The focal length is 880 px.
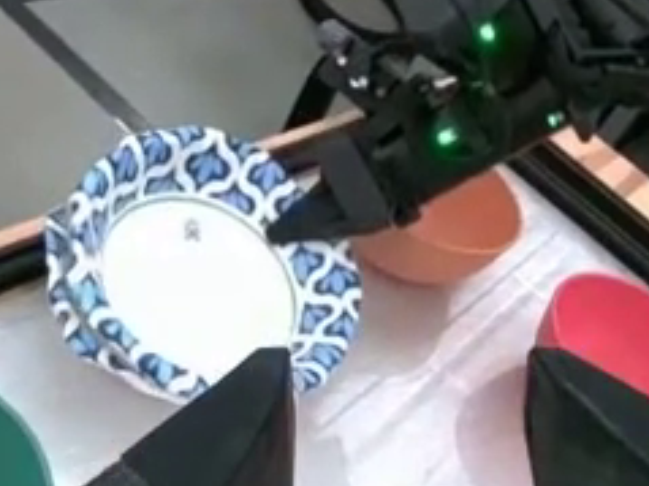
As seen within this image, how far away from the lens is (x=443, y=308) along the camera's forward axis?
70.8cm

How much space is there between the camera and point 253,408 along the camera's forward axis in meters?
0.09

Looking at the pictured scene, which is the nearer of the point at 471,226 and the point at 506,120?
the point at 506,120

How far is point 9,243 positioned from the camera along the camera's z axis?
56.5 centimetres

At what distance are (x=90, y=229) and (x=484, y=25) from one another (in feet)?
0.89

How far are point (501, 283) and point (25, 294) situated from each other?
395 millimetres

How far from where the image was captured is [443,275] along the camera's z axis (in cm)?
67.3

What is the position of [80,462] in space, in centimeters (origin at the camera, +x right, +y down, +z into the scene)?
(-13.7, 12.3, 49.3)

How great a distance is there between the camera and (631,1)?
48.8 centimetres

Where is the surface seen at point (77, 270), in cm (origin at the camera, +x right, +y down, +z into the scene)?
(-14.4, 1.6, 51.4)

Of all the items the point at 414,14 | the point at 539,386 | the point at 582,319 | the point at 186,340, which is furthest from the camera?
the point at 582,319

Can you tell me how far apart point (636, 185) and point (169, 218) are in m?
0.56

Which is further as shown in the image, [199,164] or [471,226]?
[471,226]

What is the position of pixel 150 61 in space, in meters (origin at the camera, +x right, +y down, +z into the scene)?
(-0.447, -0.468, 2.262)

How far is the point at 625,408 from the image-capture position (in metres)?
0.09

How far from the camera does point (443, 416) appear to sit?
2.037 ft

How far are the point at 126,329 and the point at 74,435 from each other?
0.07 metres

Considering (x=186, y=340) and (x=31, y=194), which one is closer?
(x=186, y=340)

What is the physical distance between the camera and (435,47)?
480 mm

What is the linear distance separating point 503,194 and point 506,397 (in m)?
0.17

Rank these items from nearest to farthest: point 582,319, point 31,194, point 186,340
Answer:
point 186,340 < point 582,319 < point 31,194

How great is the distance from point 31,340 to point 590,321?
0.41 m

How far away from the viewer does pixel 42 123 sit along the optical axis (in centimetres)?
192.2
